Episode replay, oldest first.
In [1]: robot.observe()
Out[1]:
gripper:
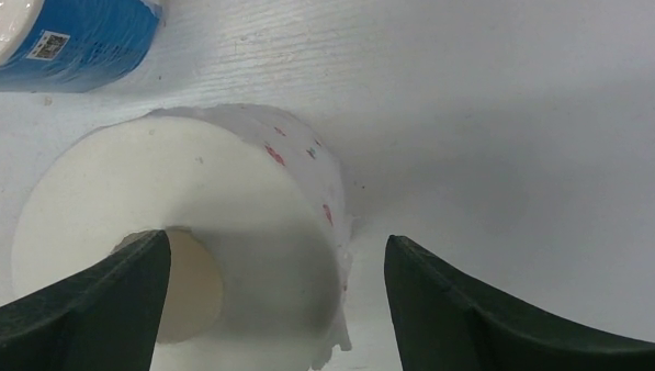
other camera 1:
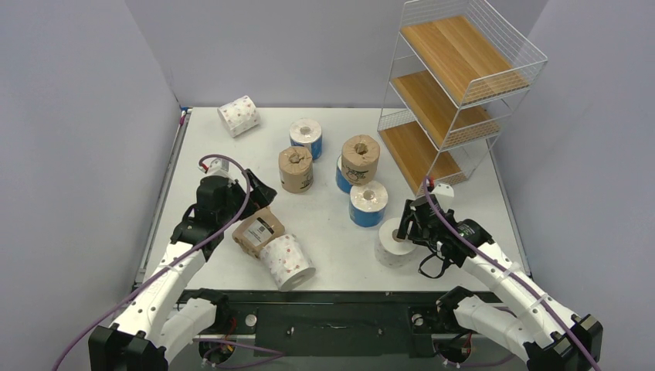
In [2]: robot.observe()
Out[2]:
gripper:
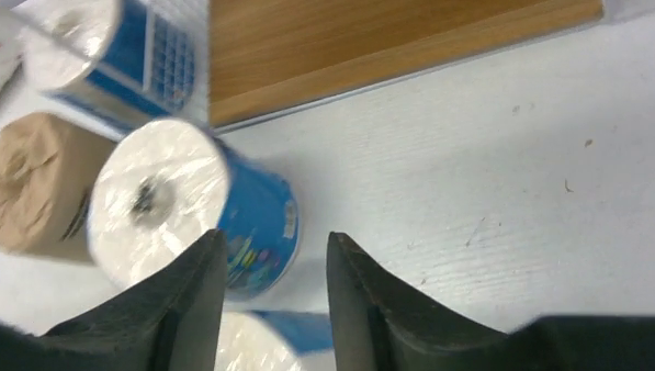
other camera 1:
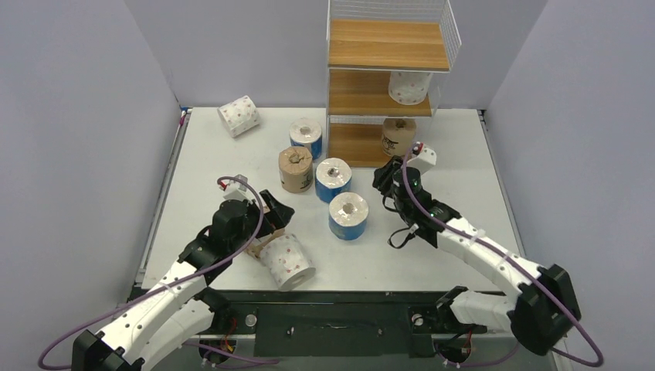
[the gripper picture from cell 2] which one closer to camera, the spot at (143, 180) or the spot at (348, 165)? spot at (143, 180)
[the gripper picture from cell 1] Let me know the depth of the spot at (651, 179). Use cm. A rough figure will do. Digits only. 25
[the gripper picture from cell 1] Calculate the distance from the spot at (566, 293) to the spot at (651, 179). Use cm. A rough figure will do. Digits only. 7
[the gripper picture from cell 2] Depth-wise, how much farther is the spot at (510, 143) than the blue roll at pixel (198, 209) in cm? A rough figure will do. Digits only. 5
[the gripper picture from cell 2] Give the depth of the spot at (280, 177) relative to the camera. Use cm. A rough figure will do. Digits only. 35
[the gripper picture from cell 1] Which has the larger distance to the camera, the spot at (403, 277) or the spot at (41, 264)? spot at (41, 264)
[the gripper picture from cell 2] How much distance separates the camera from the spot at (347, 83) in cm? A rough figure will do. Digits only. 36
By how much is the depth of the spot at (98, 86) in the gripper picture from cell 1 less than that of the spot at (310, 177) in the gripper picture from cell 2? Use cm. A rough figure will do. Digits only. 12
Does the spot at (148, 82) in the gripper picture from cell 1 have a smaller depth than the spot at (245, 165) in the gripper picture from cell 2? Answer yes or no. Yes.
